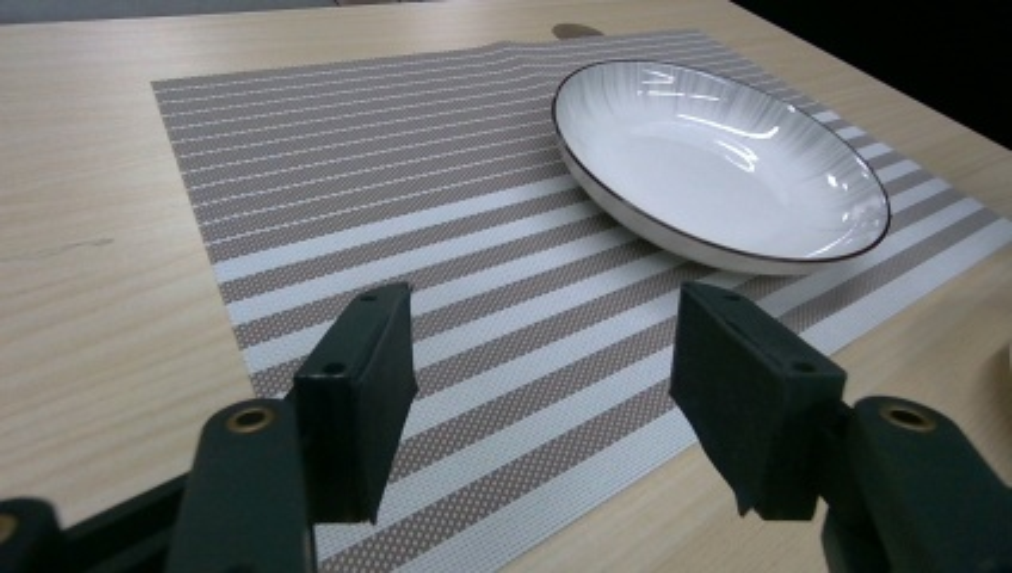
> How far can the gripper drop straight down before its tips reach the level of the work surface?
8.0 centimeters
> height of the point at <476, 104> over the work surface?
0.0 centimeters
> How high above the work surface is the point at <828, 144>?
3.1 centimeters
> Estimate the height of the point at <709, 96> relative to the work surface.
2.5 centimeters
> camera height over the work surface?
16.7 centimeters
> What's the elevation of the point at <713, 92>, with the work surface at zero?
2.7 centimeters
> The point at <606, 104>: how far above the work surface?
1.8 centimeters
